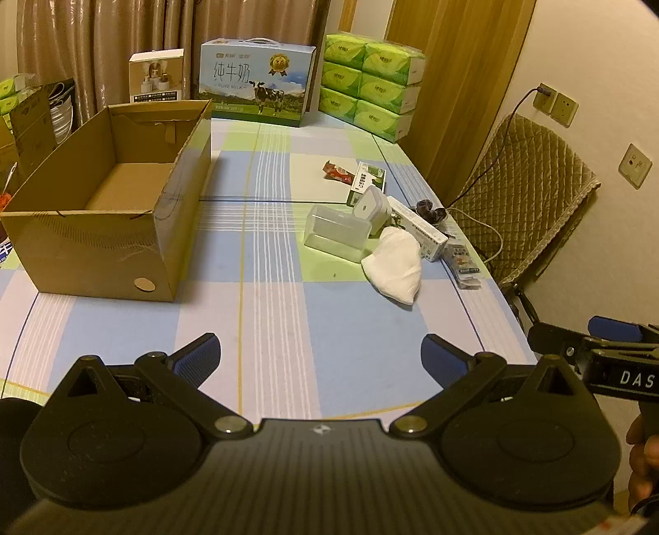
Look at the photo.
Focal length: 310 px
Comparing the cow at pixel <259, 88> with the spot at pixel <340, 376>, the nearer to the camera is the spot at pixel <340, 376>.
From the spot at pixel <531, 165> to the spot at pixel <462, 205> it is 13 in.
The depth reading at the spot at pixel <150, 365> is 3 in.
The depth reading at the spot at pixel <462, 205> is 41 in.
